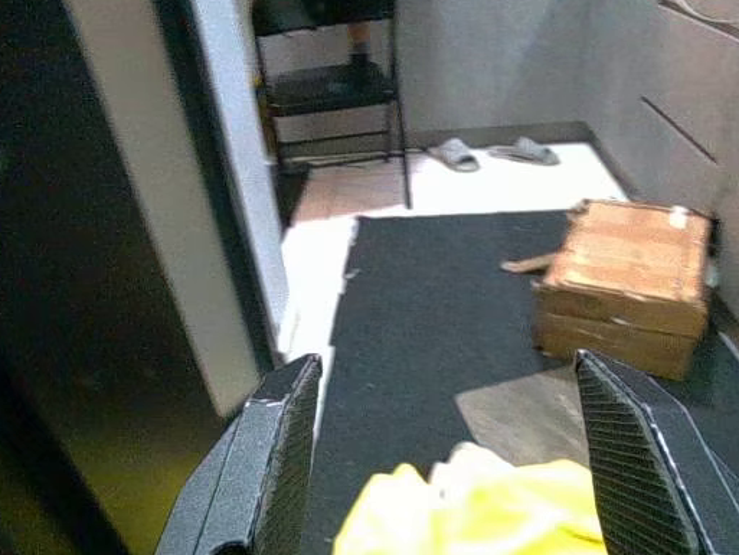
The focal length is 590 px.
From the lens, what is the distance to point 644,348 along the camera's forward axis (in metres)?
1.059

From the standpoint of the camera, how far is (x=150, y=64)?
78.2cm

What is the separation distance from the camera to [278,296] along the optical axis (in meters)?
1.138

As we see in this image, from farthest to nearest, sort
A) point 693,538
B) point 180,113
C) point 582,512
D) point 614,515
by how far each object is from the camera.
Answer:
point 180,113, point 582,512, point 614,515, point 693,538

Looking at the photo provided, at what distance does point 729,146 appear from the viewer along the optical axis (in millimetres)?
1126

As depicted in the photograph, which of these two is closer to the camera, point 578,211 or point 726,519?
point 726,519

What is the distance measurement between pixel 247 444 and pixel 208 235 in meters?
0.864

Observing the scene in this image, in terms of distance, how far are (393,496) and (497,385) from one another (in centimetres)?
75.6

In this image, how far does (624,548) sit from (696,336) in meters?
1.065

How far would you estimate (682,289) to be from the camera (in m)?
1.018

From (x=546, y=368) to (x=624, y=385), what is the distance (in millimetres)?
1099

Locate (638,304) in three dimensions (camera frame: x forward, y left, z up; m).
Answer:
(1.023, -0.475, -0.049)

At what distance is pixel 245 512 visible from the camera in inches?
2.78

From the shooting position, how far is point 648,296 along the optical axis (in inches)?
39.98

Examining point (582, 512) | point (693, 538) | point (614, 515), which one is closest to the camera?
point (693, 538)

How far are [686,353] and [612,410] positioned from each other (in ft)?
3.548

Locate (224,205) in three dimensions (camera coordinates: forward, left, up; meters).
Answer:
(0.921, 0.226, 0.111)

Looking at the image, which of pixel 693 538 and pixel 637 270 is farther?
pixel 637 270

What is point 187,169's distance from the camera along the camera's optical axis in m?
0.858

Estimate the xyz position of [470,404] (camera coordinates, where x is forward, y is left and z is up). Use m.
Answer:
(1.077, -0.187, -0.236)

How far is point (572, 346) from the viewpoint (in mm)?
1122

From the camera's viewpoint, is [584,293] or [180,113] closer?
[180,113]
